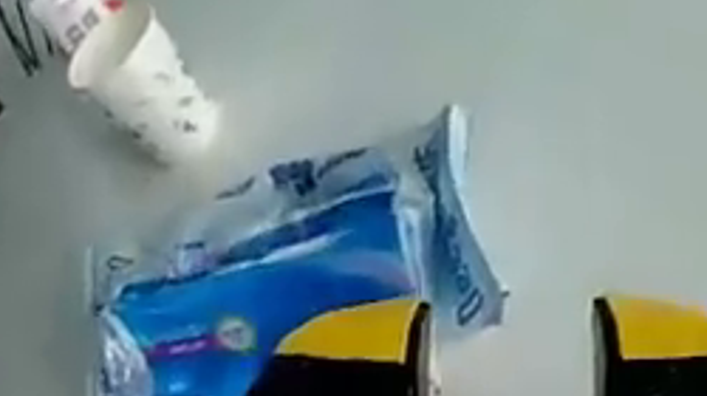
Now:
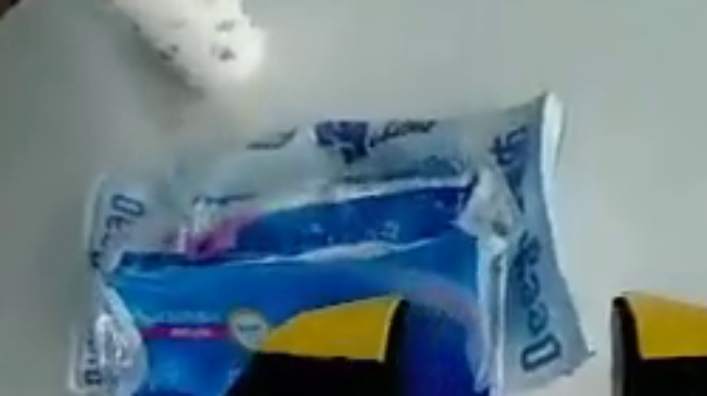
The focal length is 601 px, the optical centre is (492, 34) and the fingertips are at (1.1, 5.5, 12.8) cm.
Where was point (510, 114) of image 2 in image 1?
[424, 130]
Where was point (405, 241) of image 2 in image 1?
[346, 231]
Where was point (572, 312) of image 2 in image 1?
[486, 266]
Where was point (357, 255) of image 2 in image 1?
[312, 249]
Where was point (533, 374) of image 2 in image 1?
[465, 326]
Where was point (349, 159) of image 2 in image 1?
[301, 192]
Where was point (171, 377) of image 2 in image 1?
[175, 388]
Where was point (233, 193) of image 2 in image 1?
[207, 236]
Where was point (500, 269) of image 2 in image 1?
[415, 232]
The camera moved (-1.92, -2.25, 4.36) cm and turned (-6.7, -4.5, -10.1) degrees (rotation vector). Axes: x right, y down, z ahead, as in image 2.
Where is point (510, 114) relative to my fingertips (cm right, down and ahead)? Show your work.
Same point in image 1: (424, 130)
Lens distortion: small
Without the rotation = (424, 130) rotated by (6.7, 4.5, 10.1) degrees = (462, 50)
Shift in y = 50 - 114 = -64 px
Pixels from centre = 50 - 34 = 16 px
Depth = (focal length * move down - pixels from centre * move ahead) / shift = (601 * (-2.25) - 16 * 4.36) / (-64) = (-1352.25 - 69.76) / (-64) = -1422.01 / (-64) = 22.2 cm
Right of the camera = (x - centre x) * depth / focal length = (510 - 492) * 22.2 / 601 = 0.7 cm
Down from the camera = (y - centre y) * depth / focal length = (114 - 34) * 22.2 / 601 = 3.0 cm
From the fingertips = (right, down, depth) - fingertips = (0.7, 3.0, 22.2) - (1.1, 5.5, 12.8) = (-0.4, -2.5, 9.4) cm
Between the fingers? no
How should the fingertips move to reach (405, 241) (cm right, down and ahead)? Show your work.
Same point in image 1: (346, 231)
Lens distortion: noticeable, but triangulation still works here
Without the rotation = (346, 231) rotated by (6.7, 4.5, 10.1) degrees = (374, 130)
Shift in y = 130 - 241 = -111 px
Pixels from centre = 130 - 34 = 96 px
Depth = (focal length * move down - pixels from centre * move ahead) / shift = (601 * (-2.25) - 96 * 4.36) / (-111) = (-1352.25 - 418.56) / (-111) = -1770.81 / (-111) = 16.0 cm
Right of the camera: about -2.4 cm
Down from the camera: about 5.8 cm
From the fingertips = (right, down, depth) - fingertips = (-2.4, 5.8, 16.0) - (1.1, 5.5, 12.8) = (-3.5, 0.3, 3.2) cm
Between the fingers? no
